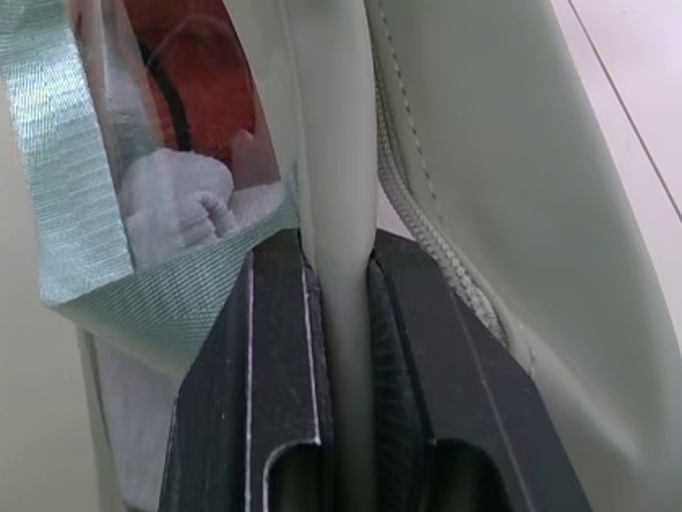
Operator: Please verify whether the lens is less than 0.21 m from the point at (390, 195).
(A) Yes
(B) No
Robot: A
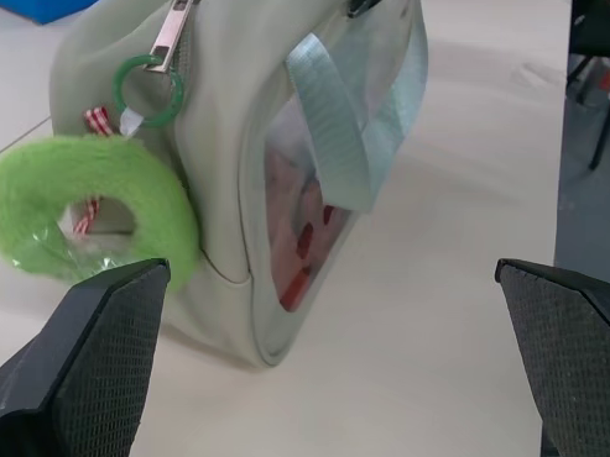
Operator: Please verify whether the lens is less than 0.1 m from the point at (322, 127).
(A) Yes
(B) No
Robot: B
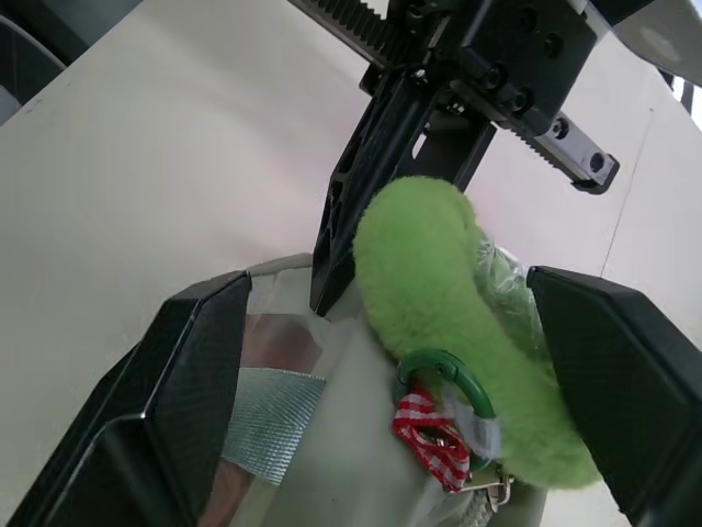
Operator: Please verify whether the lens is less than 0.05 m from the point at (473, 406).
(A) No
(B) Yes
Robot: A
